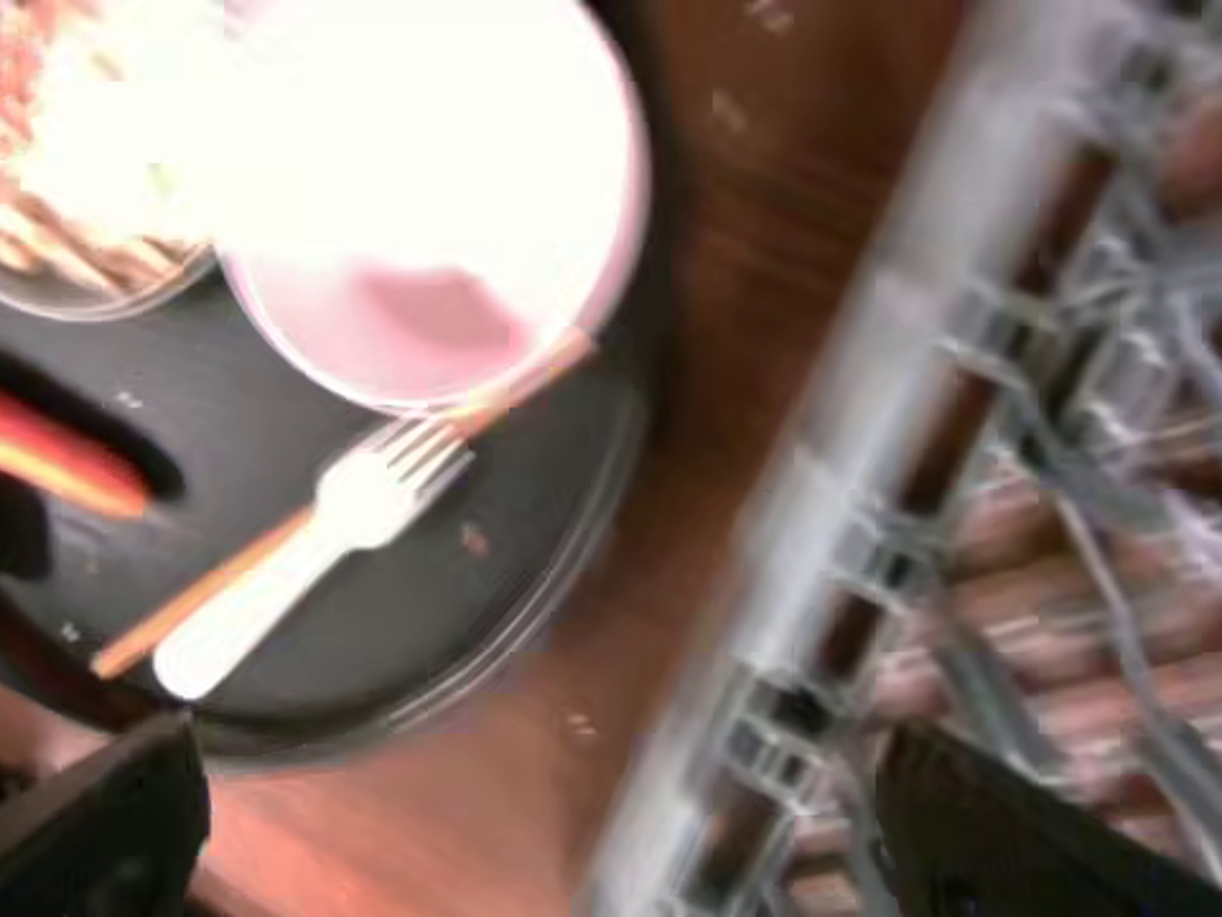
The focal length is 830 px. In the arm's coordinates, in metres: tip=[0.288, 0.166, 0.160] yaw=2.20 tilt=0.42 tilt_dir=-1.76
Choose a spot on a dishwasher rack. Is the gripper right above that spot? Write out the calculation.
Dishwasher rack: at (1045, 408)
Spot straight below the gripper: (705, 505)
Offset right in the image: about 0.086 m
Offset up in the image: about 0.034 m
Image right, in the arm's axes = (cos(yaw), sin(yaw)) = (cos(2.20), sin(2.20)) = (-0.589, 0.808)
Image up, in the arm's axes = (-sin(yaw), cos(yaw)) = (-0.808, -0.589)
Move = offset right * image right + offset up * image up = 0.086 * (-0.589, 0.808) + 0.034 * (-0.808, -0.589) = (-0.078, 0.049) m
Goal = tip + move = (0.288, 0.166) + (-0.078, 0.049) = (0.210, 0.215) m
Length of the move = sqrt((-0.078)^2 + 0.049^2) = 0.092 m
Lined up (within 0.02 m)? 0.092 >= 0.02, so no
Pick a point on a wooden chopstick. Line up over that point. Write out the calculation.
Wooden chopstick: at (133, 645)
Spot straight below the gripper: (705, 505)
Offset right in the image: about -0.218 m
Offset up in the image: about -0.067 m
Image right, in the arm's axes = (cos(yaw), sin(yaw)) = (cos(2.20), sin(2.20)) = (-0.589, 0.808)
Image up, in the arm's axes = (-sin(yaw), cos(yaw)) = (-0.808, -0.589)
Move = offset right * image right + offset up * image up = -0.218 * (-0.589, 0.808) + (-0.067) * (-0.808, -0.589) = (0.183, -0.137) m
Goal = tip + move = (0.288, 0.166) + (0.183, -0.137) = (0.471, 0.029) m
Length of the move = sqrt(0.183^2 + (-0.137)^2) = 0.229 m
Lined up already (within 0.02 m)? 0.229 >= 0.02, so no
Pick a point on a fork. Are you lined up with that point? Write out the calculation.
Fork: at (393, 472)
Spot straight below the gripper: (705, 505)
Offset right in the image: about -0.096 m
Offset up in the image: about 0.009 m
Image right, in the arm's axes = (cos(yaw), sin(yaw)) = (cos(2.20), sin(2.20)) = (-0.589, 0.808)
Image up, in the arm's axes = (-sin(yaw), cos(yaw)) = (-0.808, -0.589)
Move = offset right * image right + offset up * image up = -0.096 * (-0.589, 0.808) + 0.009 * (-0.808, -0.589) = (0.049, -0.083) m
Goal = tip + move = (0.288, 0.166) + (0.049, -0.083) = (0.337, 0.083) m
Length of the move = sqrt(0.049^2 + (-0.083)^2) = 0.096 m
Lined up (within 0.02 m)? 0.096 >= 0.02, so no
